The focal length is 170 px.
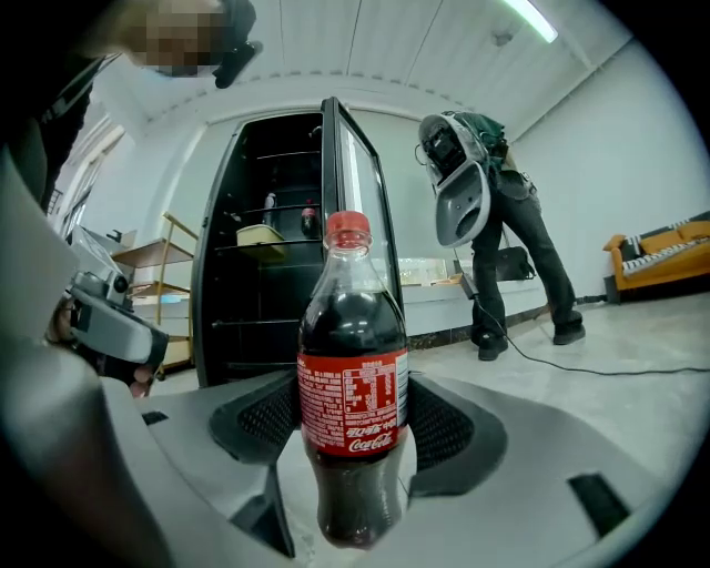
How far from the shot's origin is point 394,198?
50.23 inches

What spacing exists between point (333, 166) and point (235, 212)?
368 mm

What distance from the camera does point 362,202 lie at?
54.7cm

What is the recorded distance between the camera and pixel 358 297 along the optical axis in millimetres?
72

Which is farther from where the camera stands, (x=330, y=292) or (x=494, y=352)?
(x=494, y=352)

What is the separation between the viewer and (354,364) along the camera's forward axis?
5.9 centimetres

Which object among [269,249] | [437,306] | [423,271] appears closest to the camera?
[269,249]

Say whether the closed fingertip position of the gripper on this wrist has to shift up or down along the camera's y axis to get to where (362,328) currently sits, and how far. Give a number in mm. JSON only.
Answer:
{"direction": "up", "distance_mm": 36}

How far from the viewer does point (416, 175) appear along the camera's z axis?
137.0 centimetres

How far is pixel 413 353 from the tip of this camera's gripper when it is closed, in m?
0.910

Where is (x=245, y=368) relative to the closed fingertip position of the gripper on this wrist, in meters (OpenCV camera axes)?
(-0.272, 0.156, 0.243)

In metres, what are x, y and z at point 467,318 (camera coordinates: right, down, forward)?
(0.742, 0.223, 0.991)

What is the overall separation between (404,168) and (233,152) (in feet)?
4.763

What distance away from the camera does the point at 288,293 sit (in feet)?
2.106

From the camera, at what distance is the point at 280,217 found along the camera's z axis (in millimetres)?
688

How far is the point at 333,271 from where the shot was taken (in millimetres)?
81

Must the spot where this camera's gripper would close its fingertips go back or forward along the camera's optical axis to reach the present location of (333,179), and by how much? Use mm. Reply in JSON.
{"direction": "forward", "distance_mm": 244}

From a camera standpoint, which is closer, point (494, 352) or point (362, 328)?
point (362, 328)

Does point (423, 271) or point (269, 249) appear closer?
point (269, 249)

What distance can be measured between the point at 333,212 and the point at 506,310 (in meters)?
1.500

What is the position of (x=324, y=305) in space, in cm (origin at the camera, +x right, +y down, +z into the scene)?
(-1.4, 0.9, 7.2)

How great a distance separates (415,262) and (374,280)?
1238 mm

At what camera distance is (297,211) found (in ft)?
2.317

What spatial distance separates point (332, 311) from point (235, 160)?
70.6cm

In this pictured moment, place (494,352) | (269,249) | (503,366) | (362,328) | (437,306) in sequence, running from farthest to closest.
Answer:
(437,306) → (494,352) → (503,366) → (269,249) → (362,328)

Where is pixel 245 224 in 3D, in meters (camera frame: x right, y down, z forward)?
(-0.405, -0.223, 0.525)

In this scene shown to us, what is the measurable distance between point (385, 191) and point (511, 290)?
1.330m
